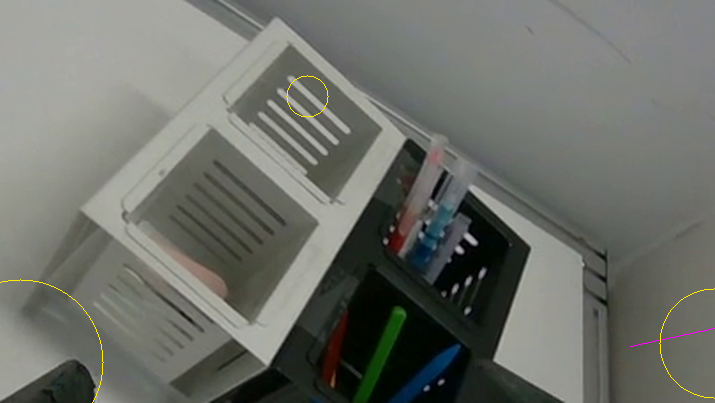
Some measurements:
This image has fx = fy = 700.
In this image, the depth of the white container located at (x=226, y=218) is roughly 392 millimeters.
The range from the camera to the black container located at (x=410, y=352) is 400 millimeters.
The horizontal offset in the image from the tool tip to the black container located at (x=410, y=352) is 75 millimeters to the right.
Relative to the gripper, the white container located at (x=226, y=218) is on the left.
